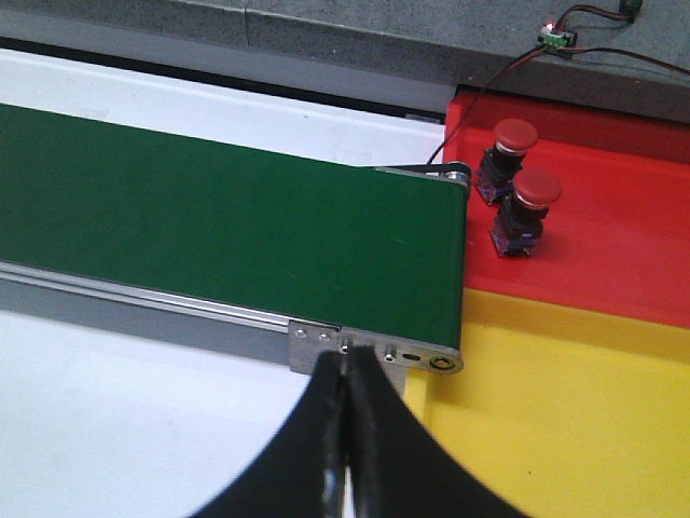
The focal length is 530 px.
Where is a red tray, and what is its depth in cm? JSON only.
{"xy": [611, 254], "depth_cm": 48.0}
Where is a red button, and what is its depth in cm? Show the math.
Pixel: (515, 134)
Edges: (495, 134), (537, 134)
Span in the image = 537 − 495 = 42 px
True span ≈ 3.5 cm
Distance = focal length × true span / span in the image = 530 × 3.5 / 42 = 44.2 cm
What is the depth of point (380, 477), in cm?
6.8
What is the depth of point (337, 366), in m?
0.102
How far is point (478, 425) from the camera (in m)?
0.374
